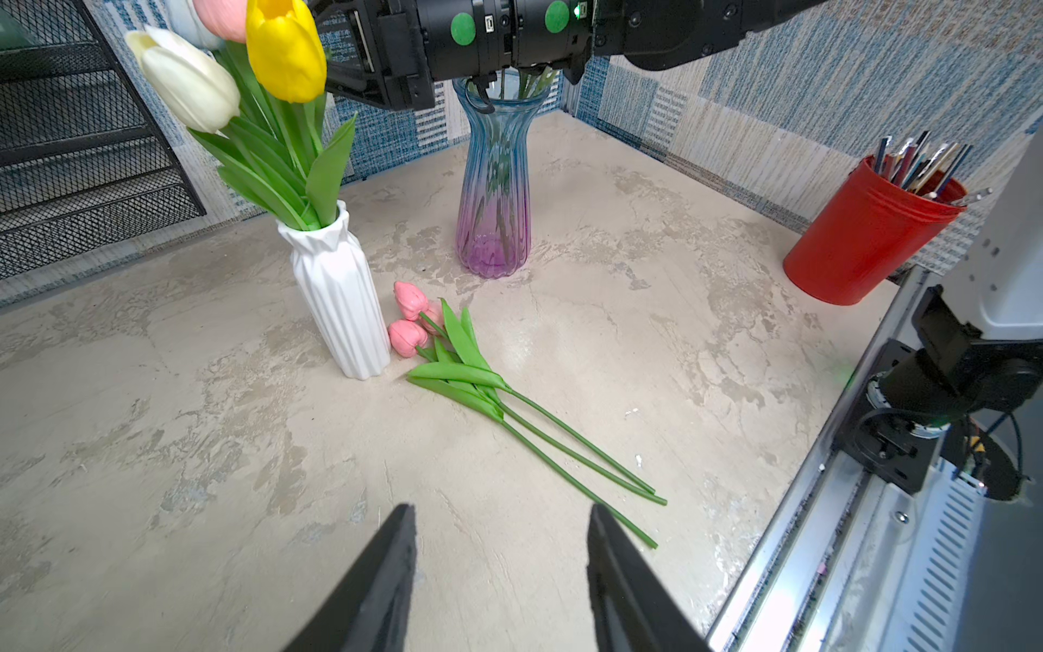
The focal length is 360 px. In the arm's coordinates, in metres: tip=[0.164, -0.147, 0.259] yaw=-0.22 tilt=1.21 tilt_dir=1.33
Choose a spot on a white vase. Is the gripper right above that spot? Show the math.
White vase: at (327, 259)
Spot straight below the gripper: (493, 620)
Error right in the picture ≈ -0.133 m
Error up in the picture ≈ 0.198 m
Picture right, in the arm's axes = (cos(yaw), sin(yaw)) = (cos(-0.22), sin(-0.22)) = (0.976, -0.218)
Picture up, in the arm's axes = (-sin(yaw), cos(yaw)) = (0.218, 0.976)
Move = error right * picture right + error up * picture up = -0.133 * (0.976, -0.218) + 0.198 * (0.218, 0.976) = (-0.087, 0.222) m
New position = tip + move = (0.164, -0.147) + (-0.087, 0.222) = (0.077, 0.075) m
Length of the move = sqrt((-0.087)^2 + 0.222^2) = 0.238 m
Lined up (within 0.02 m)? 0.238 >= 0.02, so no
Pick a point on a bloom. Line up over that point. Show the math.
Bloom: at (190, 80)
Spot straight below the gripper: (493, 620)
Error right in the picture ≈ -0.145 m
Error up in the picture ≈ 0.164 m
Picture right, in the arm's axes = (cos(yaw), sin(yaw)) = (cos(-0.22), sin(-0.22)) = (0.976, -0.218)
Picture up, in the arm's axes = (-sin(yaw), cos(yaw)) = (0.218, 0.976)
Move = error right * picture right + error up * picture up = -0.145 * (0.976, -0.218) + 0.164 * (0.218, 0.976) = (-0.106, 0.192) m
New position = tip + move = (0.164, -0.147) + (-0.106, 0.192) = (0.058, 0.045) m
Length of the move = sqrt((-0.106)^2 + 0.192^2) = 0.219 m
Already lined up (within 0.02 m)? 0.219 >= 0.02, so no
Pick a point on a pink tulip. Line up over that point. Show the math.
Pink tulip: at (407, 336)
Spot straight below the gripper: (493, 620)
Error right in the picture ≈ -0.098 m
Error up in the picture ≈ 0.230 m
Picture right, in the arm's axes = (cos(yaw), sin(yaw)) = (cos(-0.22), sin(-0.22)) = (0.976, -0.218)
Picture up, in the arm's axes = (-sin(yaw), cos(yaw)) = (0.218, 0.976)
Move = error right * picture right + error up * picture up = -0.098 * (0.976, -0.218) + 0.230 * (0.218, 0.976) = (-0.046, 0.246) m
New position = tip + move = (0.164, -0.147) + (-0.046, 0.246) = (0.118, 0.099) m
Length of the move = sqrt((-0.046)^2 + 0.246^2) = 0.250 m
Already lined up (within 0.02 m)? 0.250 >= 0.02, so no
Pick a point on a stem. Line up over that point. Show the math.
Stem: at (512, 392)
Spot straight below the gripper: (493, 620)
Error right in the picture ≈ 0.017 m
Error up in the picture ≈ 0.175 m
Picture right, in the arm's axes = (cos(yaw), sin(yaw)) = (cos(-0.22), sin(-0.22)) = (0.976, -0.218)
Picture up, in the arm's axes = (-sin(yaw), cos(yaw)) = (0.218, 0.976)
Move = error right * picture right + error up * picture up = 0.017 * (0.976, -0.218) + 0.175 * (0.218, 0.976) = (0.055, 0.167) m
New position = tip + move = (0.164, -0.147) + (0.055, 0.167) = (0.219, 0.020) m
Length of the move = sqrt(0.055^2 + 0.167^2) = 0.176 m
Already lined up (within 0.02 m)? 0.176 >= 0.02, so no
